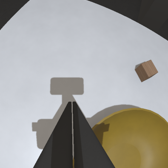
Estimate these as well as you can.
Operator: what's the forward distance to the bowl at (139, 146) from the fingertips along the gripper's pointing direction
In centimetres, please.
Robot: 4.5
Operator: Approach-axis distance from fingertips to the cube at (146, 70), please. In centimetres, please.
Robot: 13.7
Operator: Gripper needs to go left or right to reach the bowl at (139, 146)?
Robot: right
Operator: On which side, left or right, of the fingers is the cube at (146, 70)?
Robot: right
